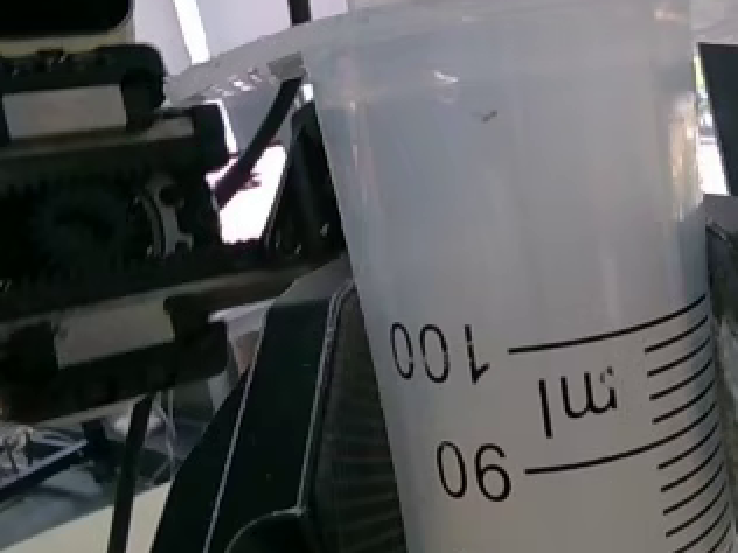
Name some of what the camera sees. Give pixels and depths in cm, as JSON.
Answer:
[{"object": "barrel", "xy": [545, 435], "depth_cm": 7.8}]

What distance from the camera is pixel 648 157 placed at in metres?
0.076

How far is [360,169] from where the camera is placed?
8.0cm

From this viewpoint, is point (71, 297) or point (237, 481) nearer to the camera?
point (237, 481)

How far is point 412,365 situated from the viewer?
0.266ft

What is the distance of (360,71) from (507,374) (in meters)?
0.028

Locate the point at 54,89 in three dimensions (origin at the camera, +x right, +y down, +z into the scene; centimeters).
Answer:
(-4.7, -2.8, 14.3)

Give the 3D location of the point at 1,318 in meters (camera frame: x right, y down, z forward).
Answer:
(-0.051, 0.006, 0.135)

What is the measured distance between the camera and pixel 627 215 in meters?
0.076

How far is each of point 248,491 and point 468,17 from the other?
40 millimetres

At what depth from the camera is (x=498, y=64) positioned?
7.4 cm

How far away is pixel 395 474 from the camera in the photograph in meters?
0.085

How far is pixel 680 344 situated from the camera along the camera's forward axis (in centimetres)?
7.9

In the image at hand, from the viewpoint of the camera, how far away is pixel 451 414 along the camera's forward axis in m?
0.080

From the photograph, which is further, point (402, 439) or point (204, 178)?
point (204, 178)

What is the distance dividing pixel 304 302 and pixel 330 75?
0.021 metres
